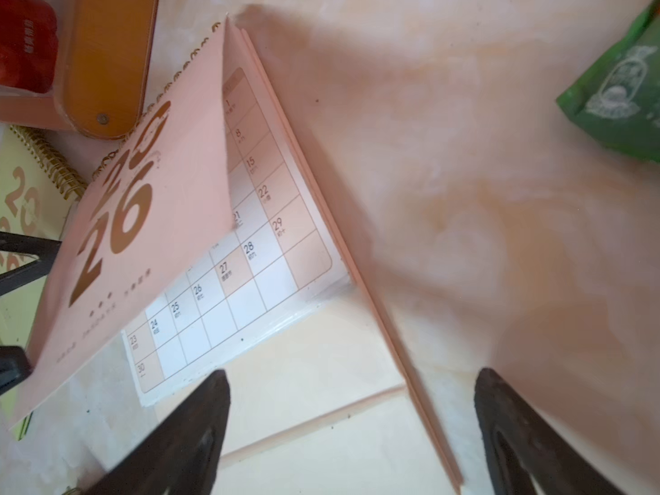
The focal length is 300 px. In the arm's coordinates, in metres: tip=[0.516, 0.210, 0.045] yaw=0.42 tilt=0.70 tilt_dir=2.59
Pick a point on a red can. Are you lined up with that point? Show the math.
Red can: at (12, 30)
Where the gripper would land if lowered straight down: (380, 360)
Offset right in the picture: about -0.261 m
Offset up in the picture: about 0.184 m
Picture right, in the arm's axes = (cos(yaw), sin(yaw)) = (cos(0.42), sin(0.42)) = (0.913, 0.408)
Picture up, in the arm's axes = (-sin(yaw), cos(yaw)) = (-0.408, 0.913)
Move = offset right * picture right + offset up * picture up = -0.261 * (0.913, 0.408) + 0.184 * (-0.408, 0.913) = (-0.313, 0.062) m
Goal = tip + move = (0.516, 0.210) + (-0.313, 0.062) = (0.203, 0.272) m
Length of the move = sqrt((-0.313)^2 + 0.062^2) = 0.319 m
Lined up (within 0.02 m)? 0.319 >= 0.02, so no
